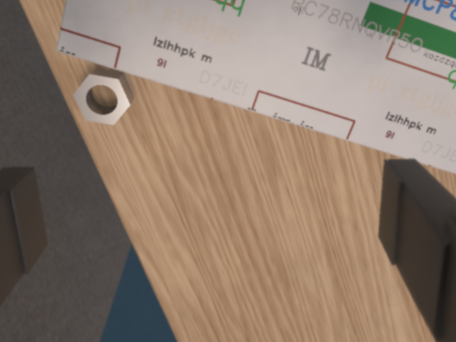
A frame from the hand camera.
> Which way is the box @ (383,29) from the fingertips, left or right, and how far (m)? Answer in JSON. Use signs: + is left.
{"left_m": -0.06}
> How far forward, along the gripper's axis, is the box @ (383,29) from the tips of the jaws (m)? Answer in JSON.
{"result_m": 0.08}
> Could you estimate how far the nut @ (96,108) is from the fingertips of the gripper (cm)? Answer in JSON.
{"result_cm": 16}
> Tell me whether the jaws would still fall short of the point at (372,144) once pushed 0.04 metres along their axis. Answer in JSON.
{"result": true}
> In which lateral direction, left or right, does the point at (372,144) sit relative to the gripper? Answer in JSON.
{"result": "right"}
